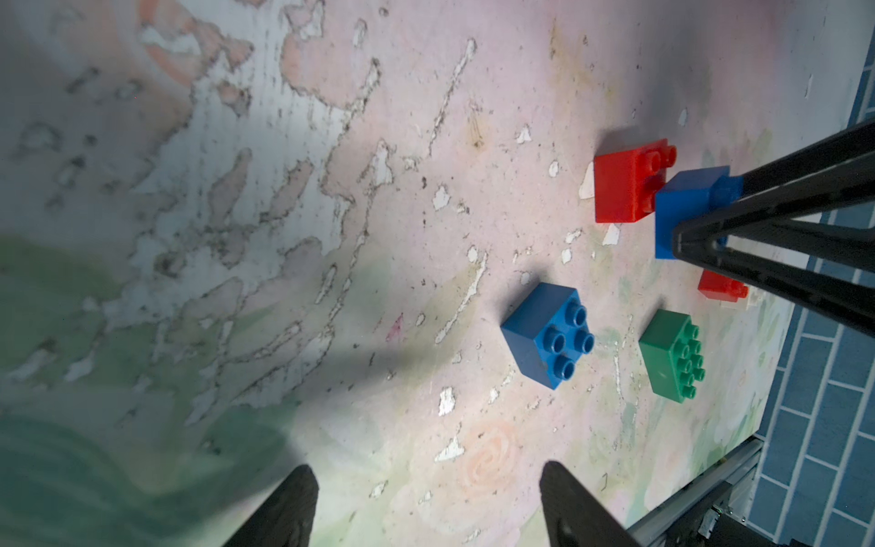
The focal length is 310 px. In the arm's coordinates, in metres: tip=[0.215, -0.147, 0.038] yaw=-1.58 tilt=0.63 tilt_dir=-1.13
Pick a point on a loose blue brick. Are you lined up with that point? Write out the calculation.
Loose blue brick: pixel (550, 331)
Where the gripper would land if lowered straight down: (391, 422)
Error right in the image ≈ 0.062 m
Error up in the image ≈ 0.029 m
Image right, in the arm's axes = (cos(yaw), sin(yaw)) = (cos(-1.58), sin(-1.58)) = (-0.009, -1.000)
Image up, in the arm's axes = (-sin(yaw), cos(yaw)) = (1.000, -0.009)
Move = error right × image right + error up × image up = 0.062 × (-0.009, -1.000) + 0.029 × (1.000, -0.009) = (0.028, -0.062) m
Target = tip + move = (0.215, -0.147) + (0.028, -0.062) = (0.243, -0.209) m
Length of the move = √(0.028² + (-0.062)²) = 0.068 m
Lined up (within 0.02 m)? 0.068 ≥ 0.02, so no
